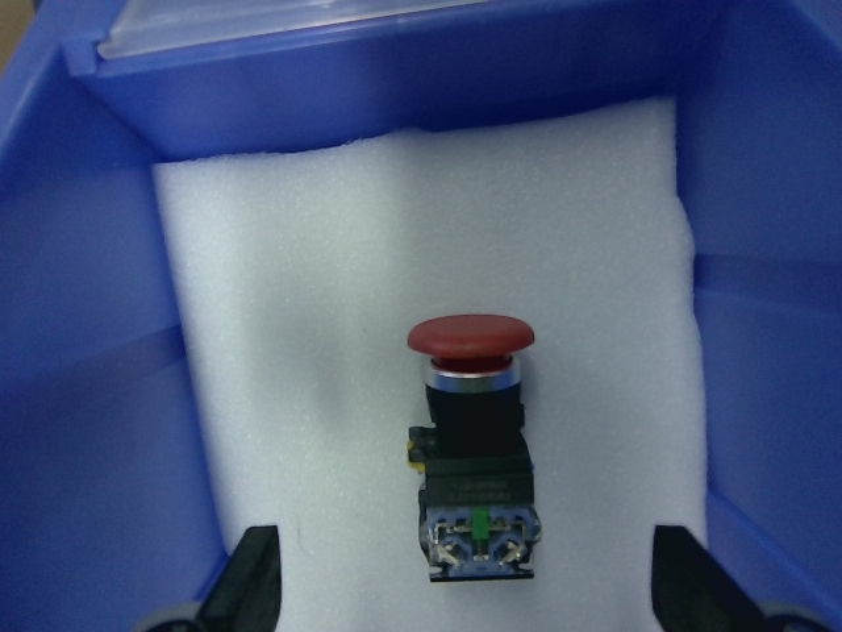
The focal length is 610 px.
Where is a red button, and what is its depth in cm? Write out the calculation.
Position in the image: (463, 342)
Endpoints: (408, 343), (532, 343)
Apparent size = 532 - 408 = 124 px
Real size ≈ 3.6 cm
Depth = focal length × real size / apparent size = 610 × 3.6 / 124 = 17.7 cm
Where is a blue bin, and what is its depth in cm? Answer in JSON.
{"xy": [109, 532], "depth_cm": 15.5}
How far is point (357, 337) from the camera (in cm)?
20.7
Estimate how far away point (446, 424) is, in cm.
18.3
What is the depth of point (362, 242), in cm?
20.2
